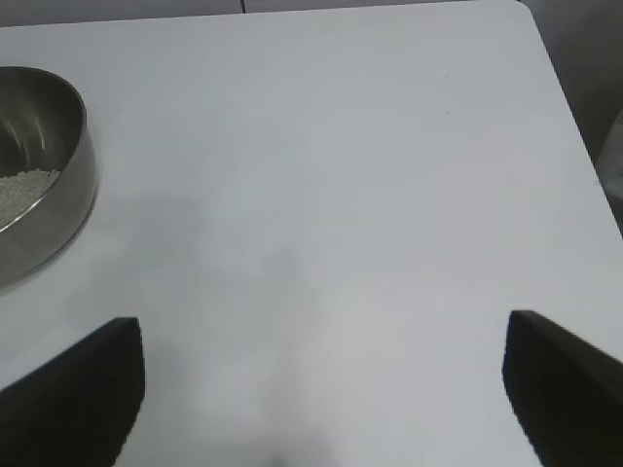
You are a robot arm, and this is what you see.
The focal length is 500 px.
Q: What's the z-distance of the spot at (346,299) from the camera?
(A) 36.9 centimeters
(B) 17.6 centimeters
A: A
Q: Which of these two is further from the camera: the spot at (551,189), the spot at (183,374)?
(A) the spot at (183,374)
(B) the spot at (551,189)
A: B
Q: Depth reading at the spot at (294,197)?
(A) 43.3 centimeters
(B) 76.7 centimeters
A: A
